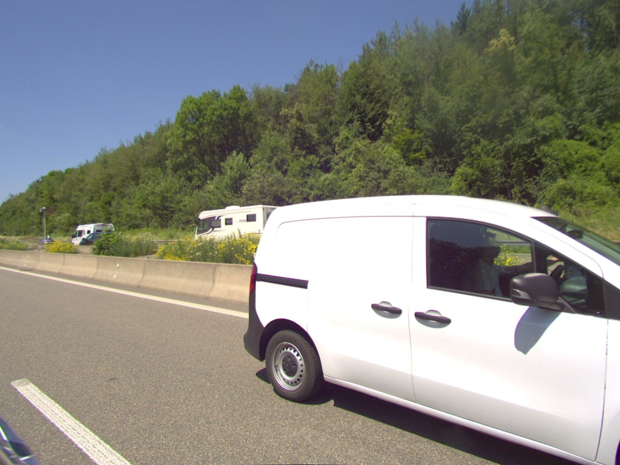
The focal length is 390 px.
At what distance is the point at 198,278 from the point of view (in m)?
9.49

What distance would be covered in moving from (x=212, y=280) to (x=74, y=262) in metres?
9.13

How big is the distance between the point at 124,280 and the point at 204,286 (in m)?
4.18

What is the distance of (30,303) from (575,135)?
37585 millimetres

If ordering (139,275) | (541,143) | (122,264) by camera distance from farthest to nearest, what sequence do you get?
1. (541,143)
2. (122,264)
3. (139,275)

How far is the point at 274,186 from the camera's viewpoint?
153 ft

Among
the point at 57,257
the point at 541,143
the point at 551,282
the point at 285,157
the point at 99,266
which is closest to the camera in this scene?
the point at 551,282

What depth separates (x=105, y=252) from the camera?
1435cm

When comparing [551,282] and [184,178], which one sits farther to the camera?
[184,178]

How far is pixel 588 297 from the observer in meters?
2.54

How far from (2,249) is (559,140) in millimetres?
41695

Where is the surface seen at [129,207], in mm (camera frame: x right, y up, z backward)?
(-33541, 4477, -70943)

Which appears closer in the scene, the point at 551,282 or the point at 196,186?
the point at 551,282

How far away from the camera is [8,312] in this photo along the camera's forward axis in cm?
780

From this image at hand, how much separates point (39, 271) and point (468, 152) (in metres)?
33.5

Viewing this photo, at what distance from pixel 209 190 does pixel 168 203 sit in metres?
12.3

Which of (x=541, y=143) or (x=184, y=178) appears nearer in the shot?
(x=541, y=143)

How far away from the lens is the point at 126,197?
242ft

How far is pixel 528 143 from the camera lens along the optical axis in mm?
29643

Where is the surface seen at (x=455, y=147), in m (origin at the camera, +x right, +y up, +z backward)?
(14.44, 8.23, -38.69)

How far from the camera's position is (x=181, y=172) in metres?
74.4

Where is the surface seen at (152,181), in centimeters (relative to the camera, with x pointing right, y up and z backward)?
(-2763, 875, -6734)

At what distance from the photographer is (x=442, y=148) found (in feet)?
132
